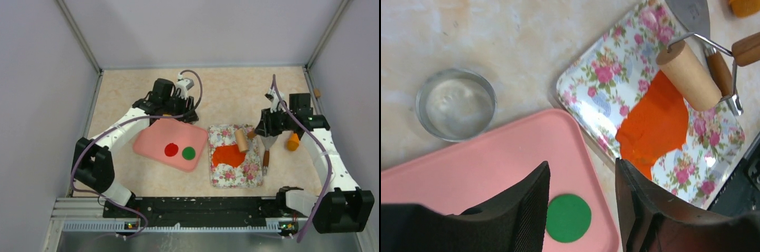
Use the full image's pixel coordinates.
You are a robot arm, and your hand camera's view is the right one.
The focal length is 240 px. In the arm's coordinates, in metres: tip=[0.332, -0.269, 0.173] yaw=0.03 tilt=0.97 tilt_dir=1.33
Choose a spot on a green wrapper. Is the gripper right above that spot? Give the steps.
Green wrapper: pixel (569, 217)
Going straight down, the gripper lands at: (538, 156)
Gap right in the image ≈ 0.040 m
Gap up in the image ≈ -0.077 m
Image right, in the arm's axes = (cos(yaw), sin(yaw)) = (cos(0.03), sin(0.03)) = (1.000, 0.030)
Image up, in the arm's axes = (-sin(yaw), cos(yaw)) = (-0.030, 1.000)
Move = gap right * image right + gap up * image up = 0.040 * (1.000, 0.030) + (-0.077) * (-0.030, 1.000) = (0.042, -0.076) m
New position = tip + move = (0.332, -0.269) + (0.042, -0.076) = (0.374, -0.345) m
Length of the move = sqrt(0.042^2 + (-0.076)^2) = 0.087 m
Lined up (within 0.02 m)? 0.087 >= 0.02, so no
